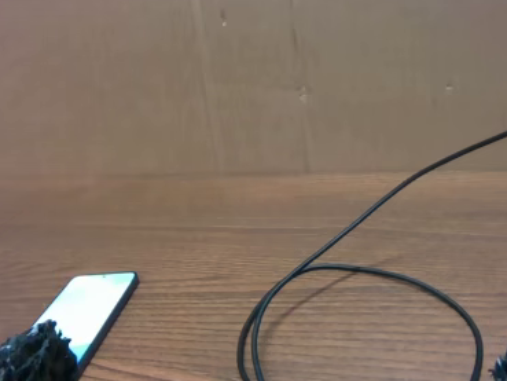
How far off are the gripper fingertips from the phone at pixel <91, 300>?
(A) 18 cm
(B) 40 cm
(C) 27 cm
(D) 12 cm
B
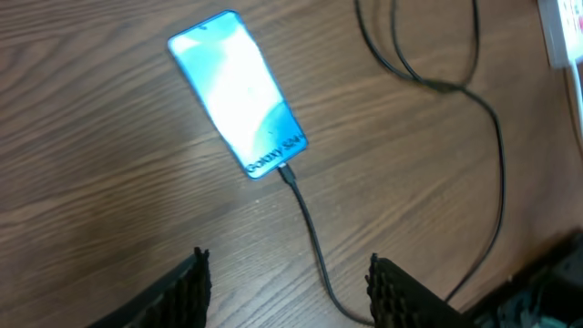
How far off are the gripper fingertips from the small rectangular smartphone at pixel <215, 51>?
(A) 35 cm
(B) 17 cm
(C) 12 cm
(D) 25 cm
D
